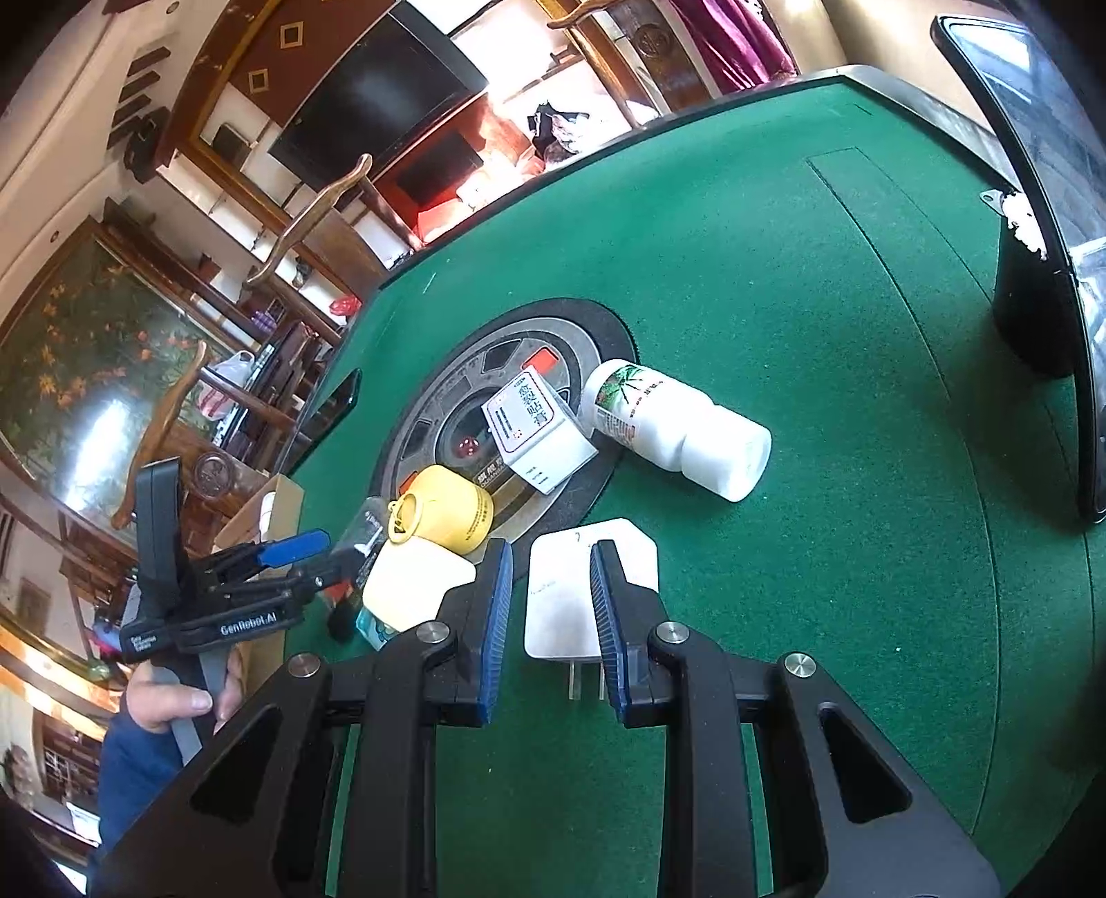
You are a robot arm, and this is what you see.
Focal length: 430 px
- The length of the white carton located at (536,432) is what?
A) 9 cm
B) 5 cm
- B) 5 cm
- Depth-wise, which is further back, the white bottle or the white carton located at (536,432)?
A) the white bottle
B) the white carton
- B) the white carton
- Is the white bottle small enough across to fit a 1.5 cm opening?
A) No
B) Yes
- A) No
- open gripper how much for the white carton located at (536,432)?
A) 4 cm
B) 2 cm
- A) 4 cm
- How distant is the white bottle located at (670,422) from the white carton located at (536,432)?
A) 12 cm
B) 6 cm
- B) 6 cm
